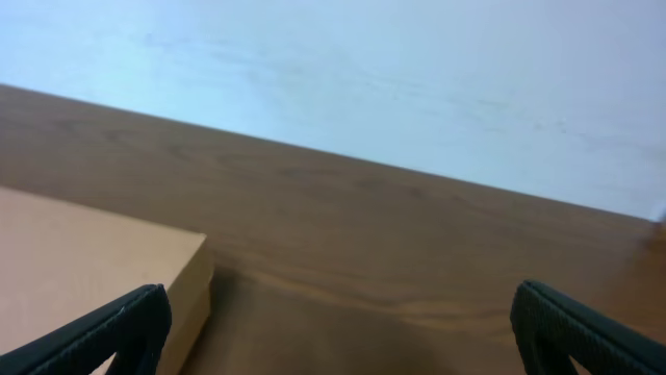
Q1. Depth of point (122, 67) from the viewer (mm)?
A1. About 624 millimeters.

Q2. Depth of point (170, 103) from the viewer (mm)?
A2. About 647 millimeters.

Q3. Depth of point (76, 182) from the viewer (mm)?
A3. About 459 millimeters.

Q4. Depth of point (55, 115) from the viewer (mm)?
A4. About 610 millimeters.

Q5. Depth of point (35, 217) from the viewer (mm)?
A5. About 260 millimeters.

